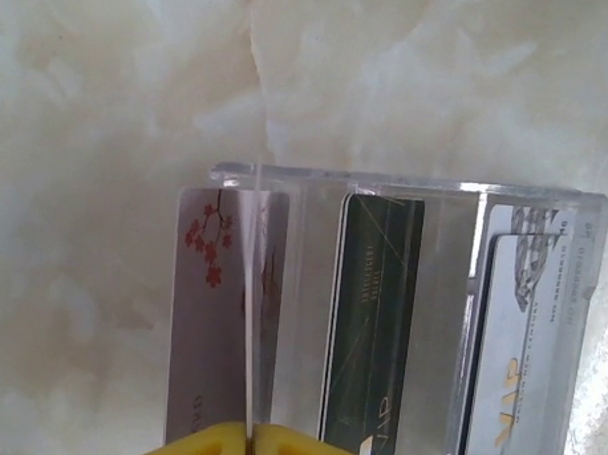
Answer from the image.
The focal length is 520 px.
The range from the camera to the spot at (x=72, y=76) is 0.181 m.
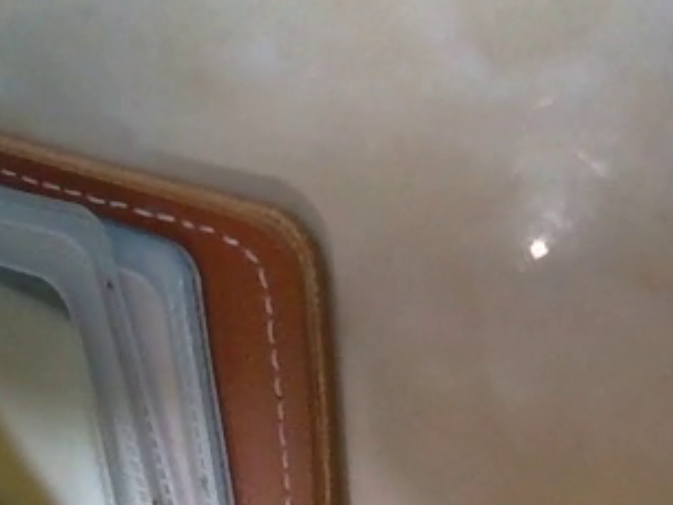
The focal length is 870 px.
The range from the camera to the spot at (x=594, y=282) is 0.063 m.
